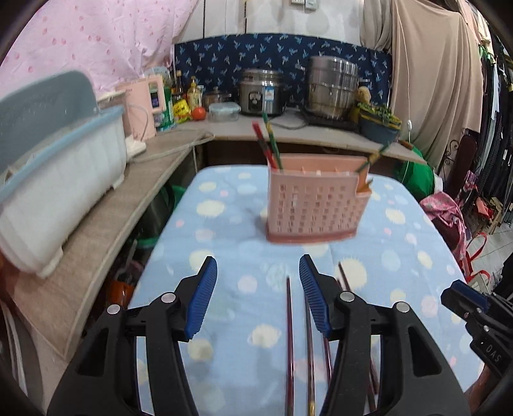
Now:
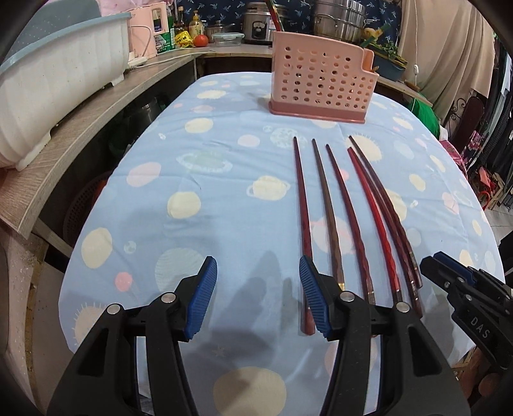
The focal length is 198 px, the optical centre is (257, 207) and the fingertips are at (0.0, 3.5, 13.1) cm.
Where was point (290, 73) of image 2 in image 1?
[284, 209]
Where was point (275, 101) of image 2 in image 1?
[271, 232]
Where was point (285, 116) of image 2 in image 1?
[280, 244]
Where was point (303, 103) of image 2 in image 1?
[297, 234]
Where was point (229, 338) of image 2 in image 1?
out of view
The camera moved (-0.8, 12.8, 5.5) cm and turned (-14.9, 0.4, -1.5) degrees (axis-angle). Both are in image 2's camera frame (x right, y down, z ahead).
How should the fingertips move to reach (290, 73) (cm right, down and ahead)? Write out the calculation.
In image 1: (284, 209)
Lens distortion: too large to triangulate
Depth by eye ≈ 24.7 cm
Right of the camera ≈ 5.0 cm
Down from the camera ≈ -20.4 cm
Offset = (right, down, depth) - fingertips = (5.0, -20.4, 24.7) - (0.0, 3.5, 13.1) = (5.0, -23.9, 11.6) cm
Would closing now pinch that exact spot? no
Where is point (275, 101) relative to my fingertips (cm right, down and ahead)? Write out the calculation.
In image 1: (271, 232)
Lens distortion: too large to triangulate
Depth by eye ≈ 29.1 cm
Right of the camera ≈ 3.0 cm
Down from the camera ≈ -17.4 cm
Offset = (right, down, depth) - fingertips = (3.0, -17.4, 29.1) - (0.0, 3.5, 13.1) = (3.0, -20.9, 16.0) cm
Would closing now pinch that exact spot? no
